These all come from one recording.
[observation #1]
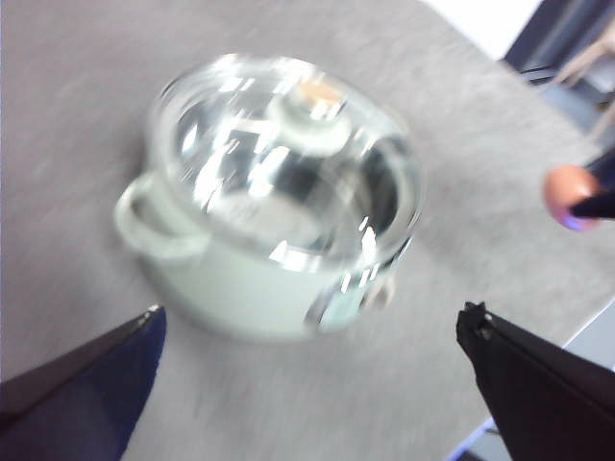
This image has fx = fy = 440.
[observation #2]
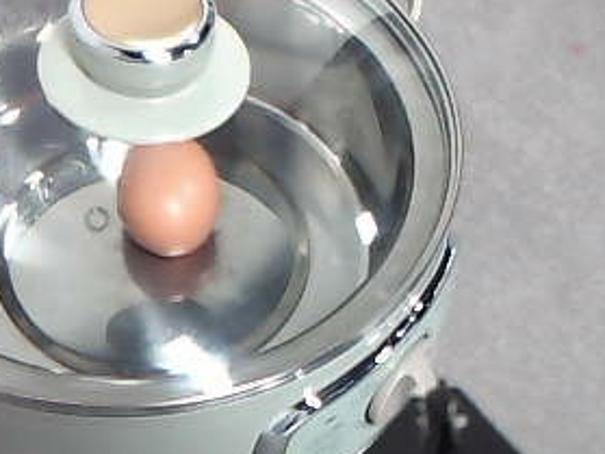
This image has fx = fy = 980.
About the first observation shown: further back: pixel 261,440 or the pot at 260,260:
pixel 261,440
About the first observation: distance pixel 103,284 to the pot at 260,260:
18.5 centimeters
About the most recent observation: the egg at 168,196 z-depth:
45.1 centimeters
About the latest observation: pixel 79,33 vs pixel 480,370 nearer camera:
pixel 79,33
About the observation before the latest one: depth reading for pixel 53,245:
40.5 centimeters
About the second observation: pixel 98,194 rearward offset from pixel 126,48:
17.7 centimeters
